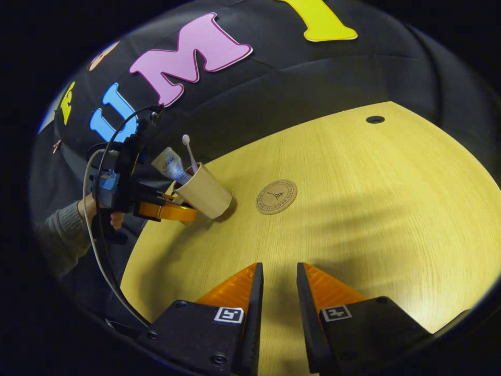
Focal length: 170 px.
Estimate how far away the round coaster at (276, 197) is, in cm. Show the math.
True size ≈ 9.1 cm
Opposite edges: (256, 207), (295, 187)
Size in pixels = √((295 - 256)² + (207 - 187)²) = 44 px
Depth = focal length × true size / size in pixels = 170 × 9.1 / 44 = 35.2 cm
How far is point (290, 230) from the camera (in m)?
0.263
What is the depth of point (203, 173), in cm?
27.2
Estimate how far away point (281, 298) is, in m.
0.182
